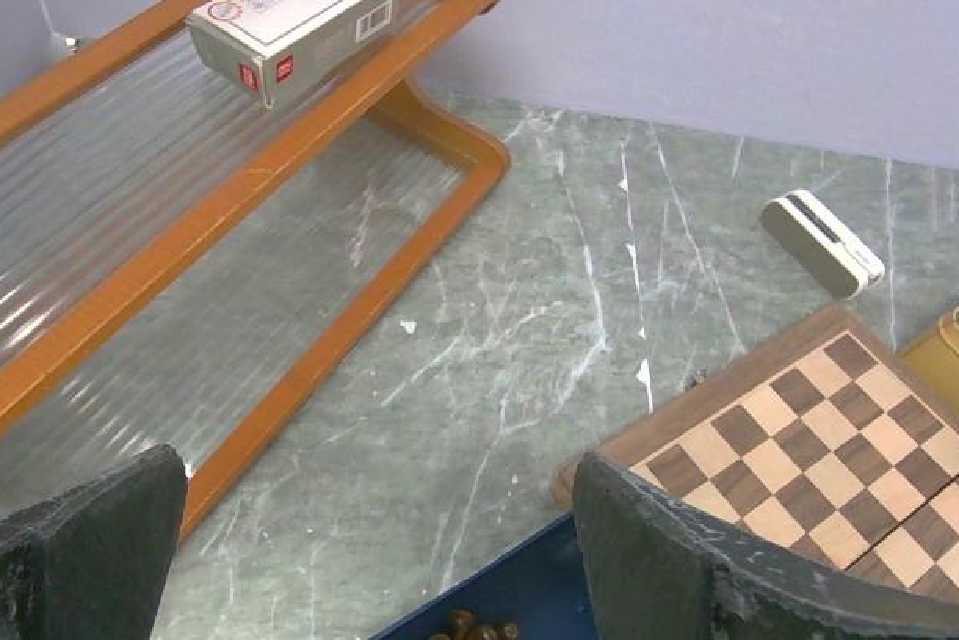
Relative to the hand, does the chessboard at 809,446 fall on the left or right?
right
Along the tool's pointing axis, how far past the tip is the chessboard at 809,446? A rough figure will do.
approx. 18 centimeters
